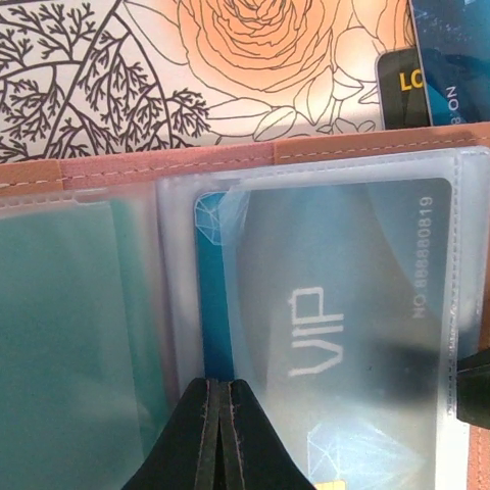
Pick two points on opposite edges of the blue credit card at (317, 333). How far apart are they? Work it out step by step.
Actual size ≈ 5.3 cm
Edge pixels: (204, 333), (441, 333)
Size in the image = 441 - 204 = 237 px
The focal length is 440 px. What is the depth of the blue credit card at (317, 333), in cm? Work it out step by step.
Depth = focal length × actual size / size in the image = 440 × 5.3 / 237 = 9.8 cm
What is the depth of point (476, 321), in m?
0.103
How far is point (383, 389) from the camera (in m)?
0.099
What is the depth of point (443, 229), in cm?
9.3
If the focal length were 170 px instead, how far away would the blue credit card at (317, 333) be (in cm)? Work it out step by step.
Depth = focal length × actual size / size in the image = 170 × 5.3 / 237 = 3.8 cm
